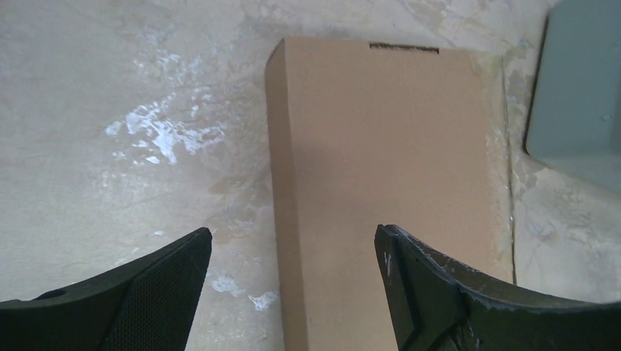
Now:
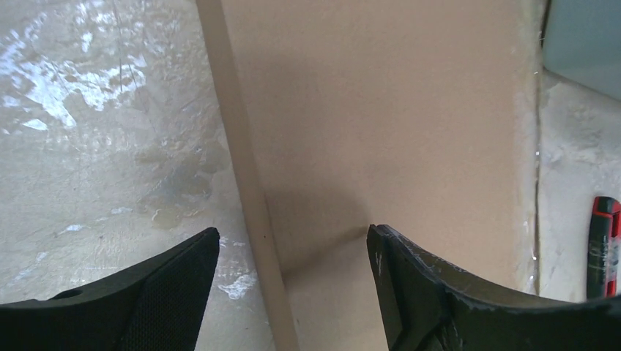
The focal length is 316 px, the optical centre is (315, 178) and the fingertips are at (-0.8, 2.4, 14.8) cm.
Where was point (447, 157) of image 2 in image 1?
[431, 212]
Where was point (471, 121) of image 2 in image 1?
[451, 187]
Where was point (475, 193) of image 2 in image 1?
[455, 242]
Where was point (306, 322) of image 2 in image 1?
[319, 322]
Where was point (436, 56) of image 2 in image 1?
[424, 140]
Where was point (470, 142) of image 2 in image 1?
[450, 203]
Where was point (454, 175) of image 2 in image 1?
[437, 226]
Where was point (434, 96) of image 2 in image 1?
[422, 167]
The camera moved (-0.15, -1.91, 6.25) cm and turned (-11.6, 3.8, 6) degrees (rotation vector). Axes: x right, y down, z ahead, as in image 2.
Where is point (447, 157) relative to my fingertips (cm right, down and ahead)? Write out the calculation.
In image 1: (431, 212)
Lens distortion: small
With the camera's turn undone = (431, 212) rotated by (11.6, -3.8, -6) degrees = (408, 137)
Disparity in x = 408 - 447 = -39 px
Pixels from centre = 408 - 315 = 93 px
Depth = (focal length * move right - pixels from centre * move ahead) / disparity = (316 * (-0.15) - 93 * 6.25) / (-39) = (-47.4 - 581.25) / (-39) = -628.65 / (-39) = 16.1 cm
Right of the camera = (x - centre x) * depth / focal length = (447 - 315) * 16.1 / 316 = 6.7 cm
Down from the camera = (y - centre y) * depth / focal length = (157 - 178) * 16.1 / 316 = -1.1 cm
Offset = (right, down, depth) - fingertips = (6.7, -1.1, 16.1) - (-0.8, 2.4, 14.8) = (7.5, -3.5, 1.3) cm
Between the fingers? no
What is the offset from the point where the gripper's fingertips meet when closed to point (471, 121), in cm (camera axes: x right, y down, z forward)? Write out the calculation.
In image 1: (451, 187)
Lens distortion: small
With the camera's turn undone = (451, 187) rotated by (11.6, -3.8, -6) degrees = (426, 110)
Disparity in x = 426 - 471 = -45 px
Pixels from centre = 426 - 315 = 111 px
Depth = (focal length * move right - pixels from centre * move ahead) / disparity = (316 * (-0.15) - 111 * 6.25) / (-45) = (-47.4 - 693.75) / (-45) = -741.15 / (-45) = 16.5 cm
Right of the camera = (x - centre x) * depth / focal length = (471 - 315) * 16.5 / 316 = 8.1 cm
Down from the camera = (y - centre y) * depth / focal length = (121 - 178) * 16.5 / 316 = -3.0 cm
Offset = (right, down, depth) - fingertips = (8.1, -3.0, 16.5) - (-0.8, 2.4, 14.8) = (8.9, -5.4, 1.7) cm
Between the fingers? no
